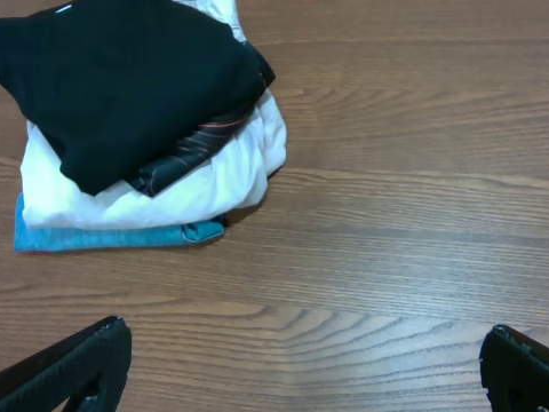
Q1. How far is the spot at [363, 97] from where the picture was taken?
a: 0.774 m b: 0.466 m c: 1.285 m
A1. b

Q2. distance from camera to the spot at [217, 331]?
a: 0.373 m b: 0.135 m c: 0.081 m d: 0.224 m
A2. a

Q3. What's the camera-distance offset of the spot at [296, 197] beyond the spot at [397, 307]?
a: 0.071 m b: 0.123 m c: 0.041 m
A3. a

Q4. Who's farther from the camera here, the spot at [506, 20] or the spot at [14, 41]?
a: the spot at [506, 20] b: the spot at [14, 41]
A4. a

